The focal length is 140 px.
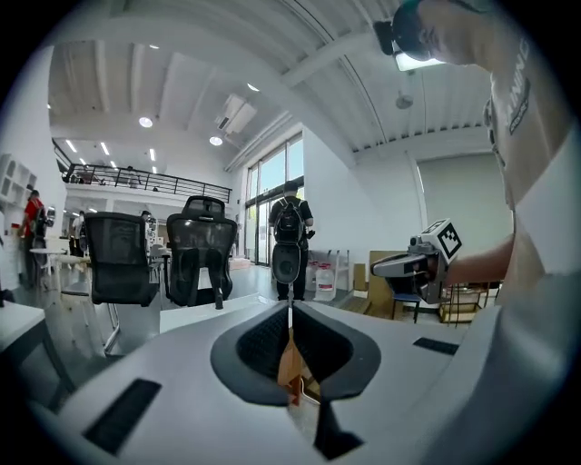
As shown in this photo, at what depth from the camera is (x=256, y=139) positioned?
4.367 meters

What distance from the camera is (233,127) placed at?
412.6 centimetres

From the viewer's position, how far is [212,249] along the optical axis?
98.6 cm

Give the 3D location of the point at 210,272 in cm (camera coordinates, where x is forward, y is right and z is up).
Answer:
(91.1, -58.1, -28.4)

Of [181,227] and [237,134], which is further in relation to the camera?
[237,134]

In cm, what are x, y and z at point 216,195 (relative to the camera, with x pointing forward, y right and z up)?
(589.1, -340.8, 181.8)

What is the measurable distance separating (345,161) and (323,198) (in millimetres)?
902

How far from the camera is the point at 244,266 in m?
4.660

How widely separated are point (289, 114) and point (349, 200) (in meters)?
3.389

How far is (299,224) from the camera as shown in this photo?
1529 millimetres

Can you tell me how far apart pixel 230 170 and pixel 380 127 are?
637.3 centimetres

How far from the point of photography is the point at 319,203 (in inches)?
117.64

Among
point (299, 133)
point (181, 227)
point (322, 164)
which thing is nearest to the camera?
point (181, 227)

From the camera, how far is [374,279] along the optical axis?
6.725 ft

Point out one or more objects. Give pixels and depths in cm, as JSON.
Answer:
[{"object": "office chair", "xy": [204, 251], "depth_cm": 94.6}]

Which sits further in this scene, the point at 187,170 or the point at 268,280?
the point at 187,170

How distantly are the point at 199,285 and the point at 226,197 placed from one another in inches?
246.37

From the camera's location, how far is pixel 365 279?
2.167 meters
